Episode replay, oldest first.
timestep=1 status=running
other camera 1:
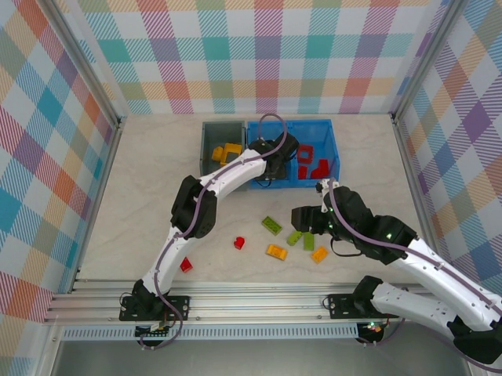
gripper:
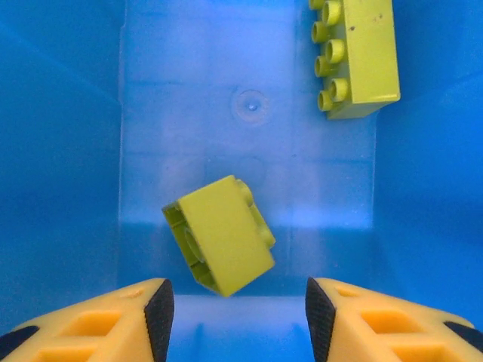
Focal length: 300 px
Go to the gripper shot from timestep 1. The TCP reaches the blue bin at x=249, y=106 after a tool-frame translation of 1 cm to the right, 4 cm up and 8 cm forward.
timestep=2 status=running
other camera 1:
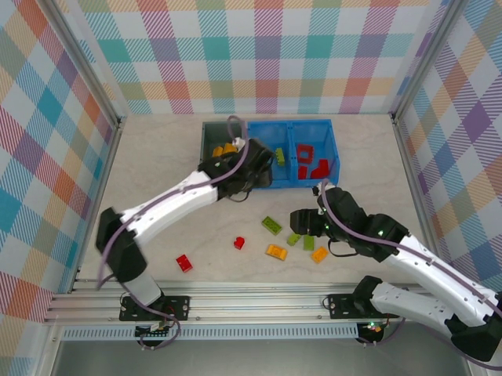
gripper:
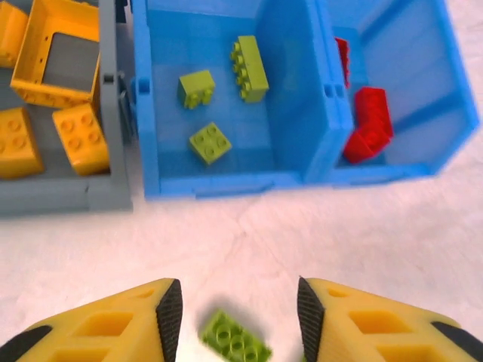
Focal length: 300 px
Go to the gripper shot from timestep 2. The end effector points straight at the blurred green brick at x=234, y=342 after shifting 0 cm to the left and 17 cm down.
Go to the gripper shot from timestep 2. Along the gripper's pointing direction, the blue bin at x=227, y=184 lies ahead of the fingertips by 16 cm.
